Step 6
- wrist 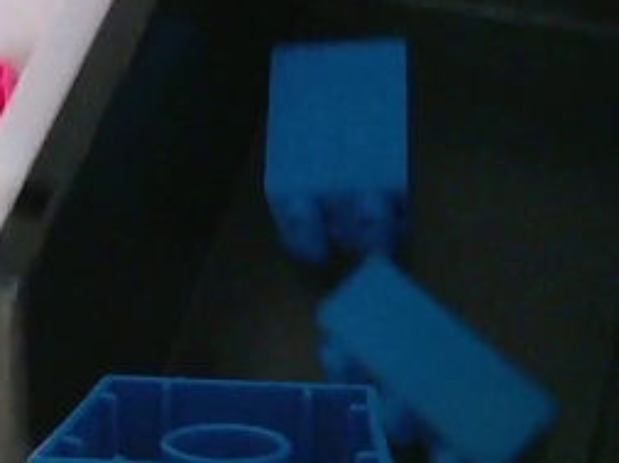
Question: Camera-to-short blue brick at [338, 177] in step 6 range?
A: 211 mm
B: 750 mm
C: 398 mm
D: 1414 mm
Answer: A

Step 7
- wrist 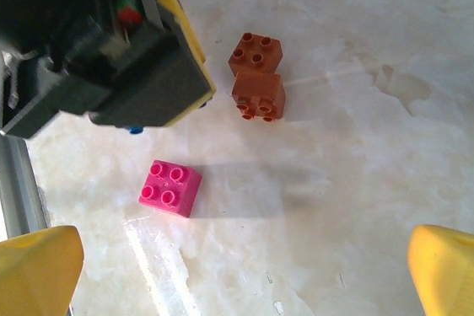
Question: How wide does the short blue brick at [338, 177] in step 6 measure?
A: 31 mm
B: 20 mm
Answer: A

